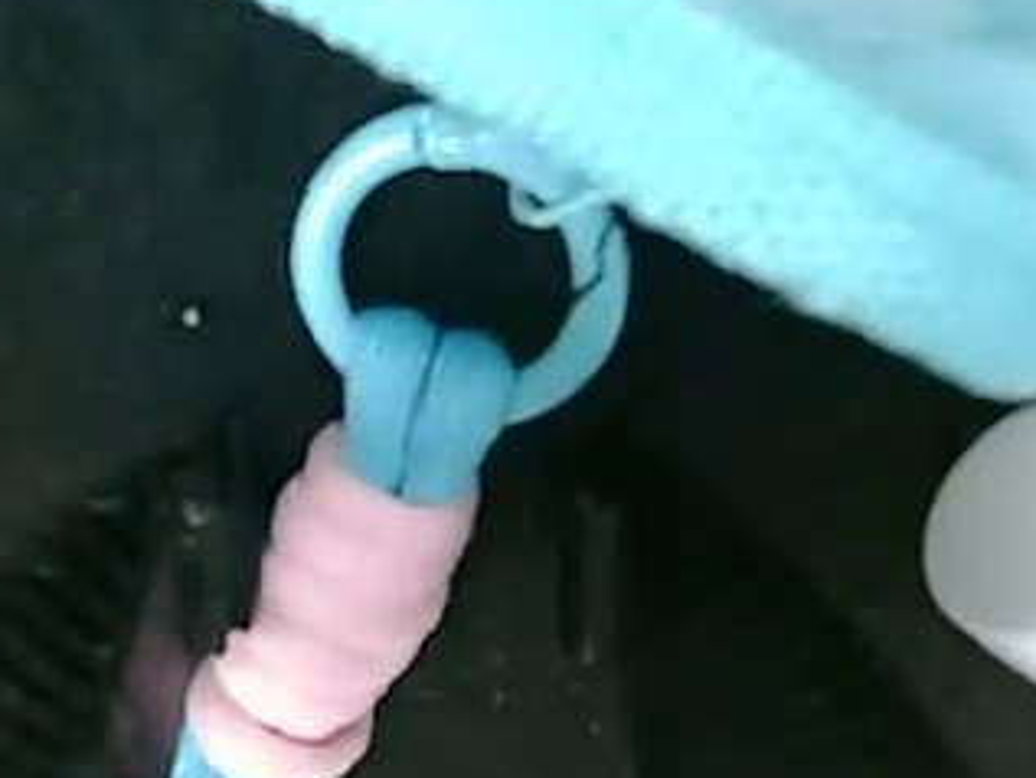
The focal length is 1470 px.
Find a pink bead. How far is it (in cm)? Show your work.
Pixel: (361, 563)
Opposite edges: (259, 590), (408, 665)
Apparent size = √((408 - 259)² + (665 - 590)²) = 167 px
Real size ≈ 1.4 cm
Depth = focal length · real size / apparent size = 1470 · 1.4 / 167 = 12.3 cm
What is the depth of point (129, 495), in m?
0.121
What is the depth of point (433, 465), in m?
0.119
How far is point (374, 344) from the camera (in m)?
0.121
